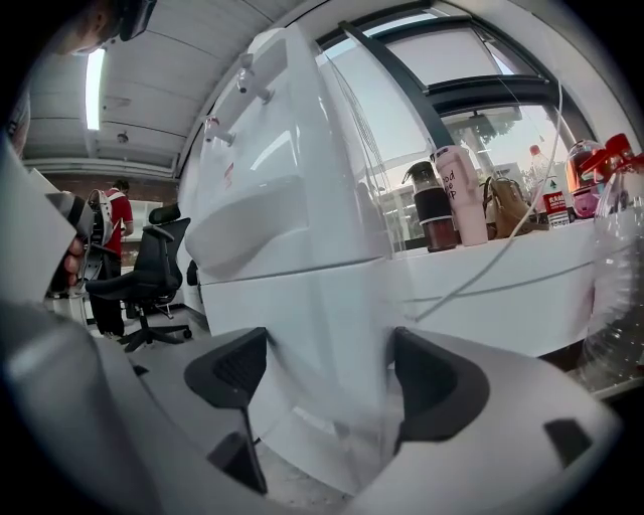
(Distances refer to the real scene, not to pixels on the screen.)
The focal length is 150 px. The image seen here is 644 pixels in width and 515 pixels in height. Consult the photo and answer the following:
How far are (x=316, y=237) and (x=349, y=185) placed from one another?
3.1 cm

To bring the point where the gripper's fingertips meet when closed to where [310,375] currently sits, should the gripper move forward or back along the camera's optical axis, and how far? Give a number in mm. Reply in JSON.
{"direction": "back", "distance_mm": 27}

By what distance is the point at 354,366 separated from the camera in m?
0.066

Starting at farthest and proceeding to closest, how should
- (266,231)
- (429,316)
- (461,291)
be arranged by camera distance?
(429,316)
(461,291)
(266,231)

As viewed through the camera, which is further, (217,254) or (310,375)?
(217,254)

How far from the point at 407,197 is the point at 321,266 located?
689mm

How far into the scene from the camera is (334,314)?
0.069 m

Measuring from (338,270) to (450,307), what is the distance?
0.327 meters

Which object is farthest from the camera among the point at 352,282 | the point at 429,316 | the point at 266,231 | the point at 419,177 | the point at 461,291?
the point at 419,177

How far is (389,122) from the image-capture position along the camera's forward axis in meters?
0.569

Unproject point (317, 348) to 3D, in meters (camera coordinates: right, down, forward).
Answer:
(-0.004, 0.050, 0.075)

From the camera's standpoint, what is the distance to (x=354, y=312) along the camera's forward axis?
0.065 m

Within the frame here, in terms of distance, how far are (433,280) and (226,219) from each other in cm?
34.8

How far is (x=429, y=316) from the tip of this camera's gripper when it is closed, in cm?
29.7

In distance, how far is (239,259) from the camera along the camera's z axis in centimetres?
10.4

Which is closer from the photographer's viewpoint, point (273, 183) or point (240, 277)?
point (273, 183)

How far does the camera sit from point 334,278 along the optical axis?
0.070 m

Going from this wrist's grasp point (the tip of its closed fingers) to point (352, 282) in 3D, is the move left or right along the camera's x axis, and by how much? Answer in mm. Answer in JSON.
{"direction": "right", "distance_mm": 19}

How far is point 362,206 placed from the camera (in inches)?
2.84

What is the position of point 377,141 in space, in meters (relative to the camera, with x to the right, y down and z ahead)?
(0.255, -0.560, 0.618)

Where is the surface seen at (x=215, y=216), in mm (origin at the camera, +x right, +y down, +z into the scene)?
(-76, -28, 92)

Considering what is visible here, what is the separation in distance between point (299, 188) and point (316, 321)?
0.243 feet

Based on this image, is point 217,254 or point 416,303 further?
point 416,303

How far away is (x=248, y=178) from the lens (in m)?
0.134

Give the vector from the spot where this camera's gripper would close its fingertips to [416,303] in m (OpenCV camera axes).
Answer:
(0.201, 0.047, 0.186)

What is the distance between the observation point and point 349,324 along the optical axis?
0.066 metres

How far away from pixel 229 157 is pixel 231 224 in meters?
0.211
